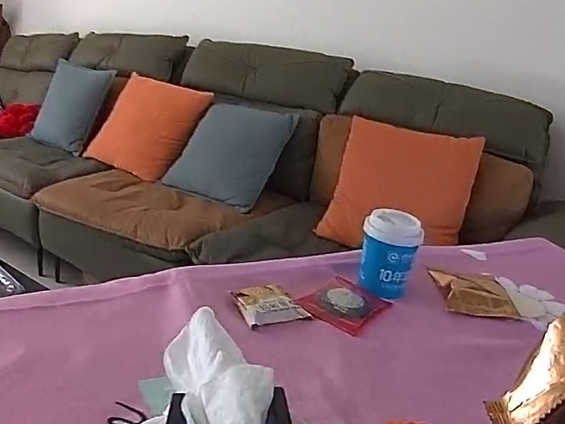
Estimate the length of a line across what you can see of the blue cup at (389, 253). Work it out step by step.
Actual span ≈ 5.1 cm
Endpoints: (362, 244), (412, 262)
Span in pixels = sqrt((412 - 362)^2 + (262 - 244)^2) = 53 px
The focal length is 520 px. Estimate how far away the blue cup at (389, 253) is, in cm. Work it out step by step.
Distance from the camera = focal length * actual span / span in pixels = 520 * 5.1 / 53 = 50.0 cm
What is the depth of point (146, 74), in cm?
210.8
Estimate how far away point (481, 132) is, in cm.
140.5
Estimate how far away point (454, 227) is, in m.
1.323
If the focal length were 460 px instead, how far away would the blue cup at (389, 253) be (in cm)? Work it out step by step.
Distance from the camera = focal length * actual span / span in pixels = 460 * 5.1 / 53 = 44.3 cm
